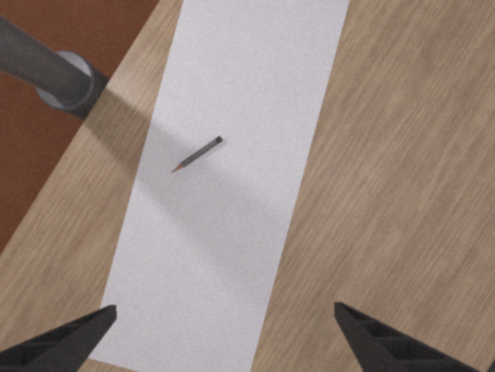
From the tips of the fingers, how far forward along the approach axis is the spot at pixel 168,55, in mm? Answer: 304 mm
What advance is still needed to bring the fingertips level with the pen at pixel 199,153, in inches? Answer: 11.4 in
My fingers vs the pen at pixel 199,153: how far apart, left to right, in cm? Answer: left by 6.1 cm
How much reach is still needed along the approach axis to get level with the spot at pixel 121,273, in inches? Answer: 11.6 in
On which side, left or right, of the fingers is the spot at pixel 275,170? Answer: right
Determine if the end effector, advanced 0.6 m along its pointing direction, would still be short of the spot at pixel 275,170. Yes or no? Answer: no
